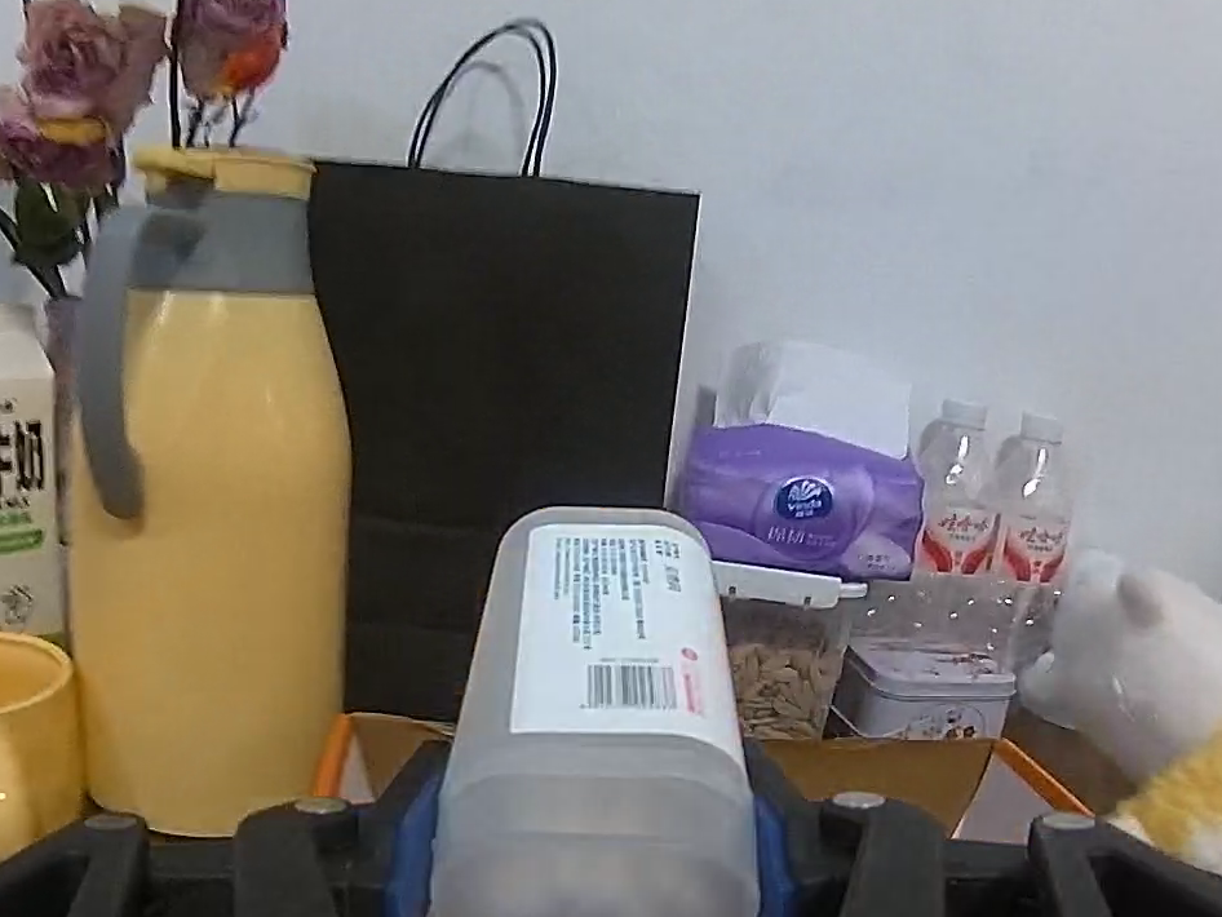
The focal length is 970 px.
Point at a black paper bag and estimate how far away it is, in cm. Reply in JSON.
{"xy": [503, 315], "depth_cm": 52.5}
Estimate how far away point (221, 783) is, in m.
0.413
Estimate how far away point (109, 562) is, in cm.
38.5
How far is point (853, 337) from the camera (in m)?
0.651
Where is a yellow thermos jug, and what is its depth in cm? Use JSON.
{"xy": [208, 503], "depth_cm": 38.5}
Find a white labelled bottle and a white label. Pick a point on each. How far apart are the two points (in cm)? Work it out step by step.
White labelled bottle: at (955, 461), depth: about 65.9 cm
White label: at (624, 649), depth: about 13.8 cm
Offset in the image plane: about 26.3 cm
Depth offset = 65.9 - 13.8 = 52.1 cm
Distance = sqrt(offset in the image plane^2 + depth offset^2) = sqrt(26.3^2 + 52.1^2) = 58.4 cm
